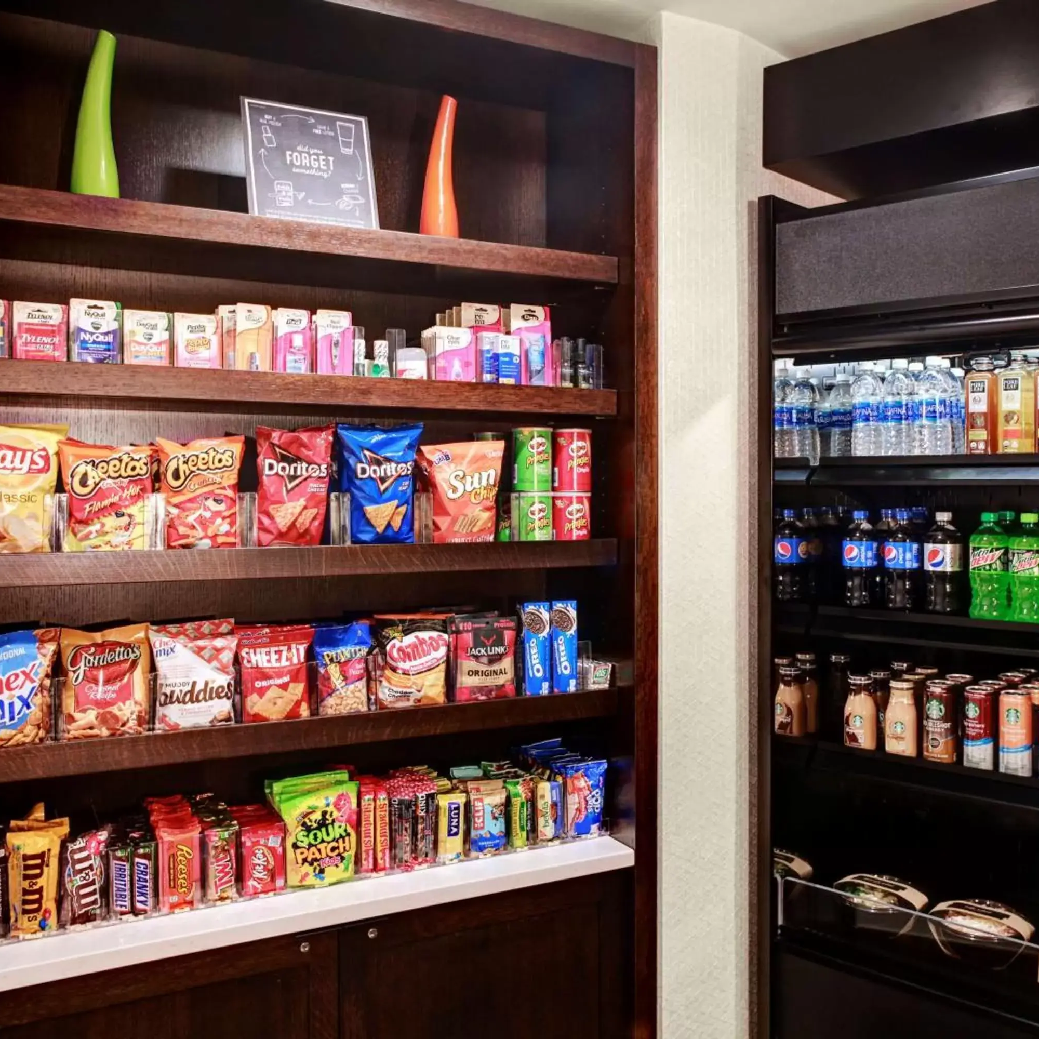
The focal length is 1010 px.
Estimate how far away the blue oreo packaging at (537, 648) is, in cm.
232.6
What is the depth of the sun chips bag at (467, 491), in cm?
222.1
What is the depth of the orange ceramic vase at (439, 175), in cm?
226.2
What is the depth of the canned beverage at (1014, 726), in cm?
216.4
